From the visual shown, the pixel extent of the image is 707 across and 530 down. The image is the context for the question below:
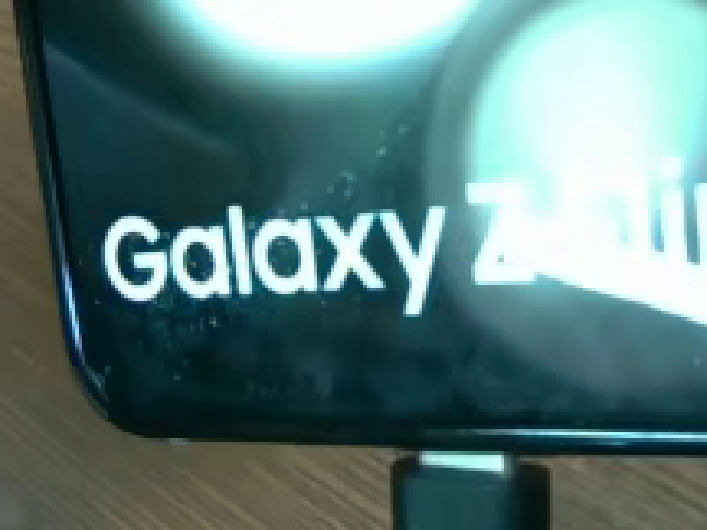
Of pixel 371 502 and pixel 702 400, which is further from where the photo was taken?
pixel 371 502

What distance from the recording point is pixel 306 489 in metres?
0.316

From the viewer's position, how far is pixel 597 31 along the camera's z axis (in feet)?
0.211

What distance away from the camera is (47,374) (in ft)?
1.275

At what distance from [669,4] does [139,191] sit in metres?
0.040

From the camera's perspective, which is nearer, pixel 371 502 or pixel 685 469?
pixel 685 469

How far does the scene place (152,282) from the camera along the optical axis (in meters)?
0.081

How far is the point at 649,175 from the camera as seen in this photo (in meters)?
0.063

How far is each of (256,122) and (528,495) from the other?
32mm

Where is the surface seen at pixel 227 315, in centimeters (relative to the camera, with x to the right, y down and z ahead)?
(-0.9, 0.4, 7.8)

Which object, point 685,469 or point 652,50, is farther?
point 685,469

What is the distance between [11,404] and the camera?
1.287 ft

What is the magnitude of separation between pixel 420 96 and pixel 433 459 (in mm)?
25

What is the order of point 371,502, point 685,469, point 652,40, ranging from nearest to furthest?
1. point 652,40
2. point 685,469
3. point 371,502

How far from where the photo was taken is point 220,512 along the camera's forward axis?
0.329 metres

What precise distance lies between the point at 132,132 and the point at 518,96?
3.0 cm

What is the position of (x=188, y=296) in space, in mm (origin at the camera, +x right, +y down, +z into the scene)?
(-12, 2, 80)

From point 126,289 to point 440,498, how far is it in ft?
0.093

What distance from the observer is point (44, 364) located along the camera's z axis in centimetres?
39.0

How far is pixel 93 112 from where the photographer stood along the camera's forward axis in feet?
0.270

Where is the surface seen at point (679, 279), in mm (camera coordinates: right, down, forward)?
(20, 1, 63)

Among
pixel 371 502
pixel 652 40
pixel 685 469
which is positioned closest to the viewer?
pixel 652 40
